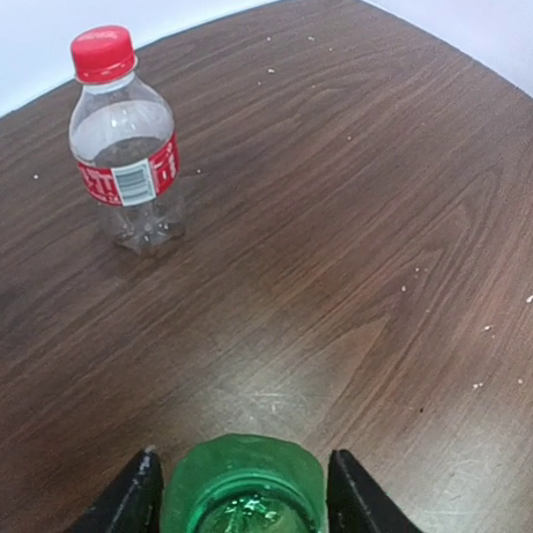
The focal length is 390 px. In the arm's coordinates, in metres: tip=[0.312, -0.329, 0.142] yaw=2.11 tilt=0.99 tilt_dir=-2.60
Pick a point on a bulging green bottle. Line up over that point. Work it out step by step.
Bulging green bottle: pixel (242, 483)
Where the gripper would land: (244, 468)
Gap right in the picture ~ 0.000 m
Gap up in the picture ~ -0.004 m
Picture right, in the arm's axes = (cos(yaw), sin(yaw)) = (cos(2.11), sin(2.11)) = (-0.513, 0.858)
Picture up, in the arm's axes = (-sin(yaw), cos(yaw)) = (-0.858, -0.513)
Move = gap right * picture right + gap up * picture up = 0.000 * (-0.513, 0.858) + (-0.004) * (-0.858, -0.513) = (0.003, 0.002) m
Goal = tip + move = (0.312, -0.329) + (0.003, 0.002) = (0.315, -0.327) m
Length of the move = sqrt(0.003**2 + 0.002**2) = 0.004 m
Already lined up (within 0.02 m)? 0.004 < 0.02, so yes
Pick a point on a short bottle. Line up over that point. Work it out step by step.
Short bottle: pixel (120, 133)
Where the gripper would land: (244, 468)
Gap right in the picture ~ -0.065 m
Gap up in the picture ~ 0.151 m
Picture right, in the arm's axes = (cos(yaw), sin(yaw)) = (cos(2.11), sin(2.11)) = (-0.513, 0.858)
Picture up, in the arm's axes = (-sin(yaw), cos(yaw)) = (-0.858, -0.513)
Move = gap right * picture right + gap up * picture up = -0.065 * (-0.513, 0.858) + 0.151 * (-0.858, -0.513) = (-0.096, -0.133) m
Goal = tip + move = (0.312, -0.329) + (-0.096, -0.133) = (0.216, -0.462) m
Length of the move = sqrt((-0.096)**2 + (-0.133)**2) = 0.164 m
Already lined up (within 0.02 m)? 0.164 >= 0.02, so no
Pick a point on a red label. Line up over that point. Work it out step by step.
Red label: pixel (139, 183)
Where the gripper would land: (244, 468)
Gap right in the picture ~ -0.059 m
Gap up in the picture ~ 0.143 m
Picture right, in the arm's axes = (cos(yaw), sin(yaw)) = (cos(2.11), sin(2.11)) = (-0.513, 0.858)
Picture up, in the arm's axes = (-sin(yaw), cos(yaw)) = (-0.858, -0.513)
Move = gap right * picture right + gap up * picture up = -0.059 * (-0.513, 0.858) + 0.143 * (-0.858, -0.513) = (-0.092, -0.124) m
Goal = tip + move = (0.312, -0.329) + (-0.092, -0.124) = (0.220, -0.453) m
Length of the move = sqrt((-0.092)**2 + (-0.124)**2) = 0.154 m
Already lined up (within 0.02 m)? 0.154 >= 0.02, so no
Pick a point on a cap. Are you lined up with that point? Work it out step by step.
Cap: pixel (103, 52)
Where the gripper would land: (244, 468)
Gap right in the picture ~ -0.066 m
Gap up in the picture ~ 0.158 m
Picture right, in the arm's axes = (cos(yaw), sin(yaw)) = (cos(2.11), sin(2.11)) = (-0.513, 0.858)
Picture up, in the arm's axes = (-sin(yaw), cos(yaw)) = (-0.858, -0.513)
Move = gap right * picture right + gap up * picture up = -0.066 * (-0.513, 0.858) + 0.158 * (-0.858, -0.513) = (-0.102, -0.138) m
Goal = tip + move = (0.312, -0.329) + (-0.102, -0.138) = (0.210, -0.467) m
Length of the move = sqrt((-0.102)**2 + (-0.138)**2) = 0.172 m
Lined up (within 0.02 m)? 0.172 >= 0.02, so no
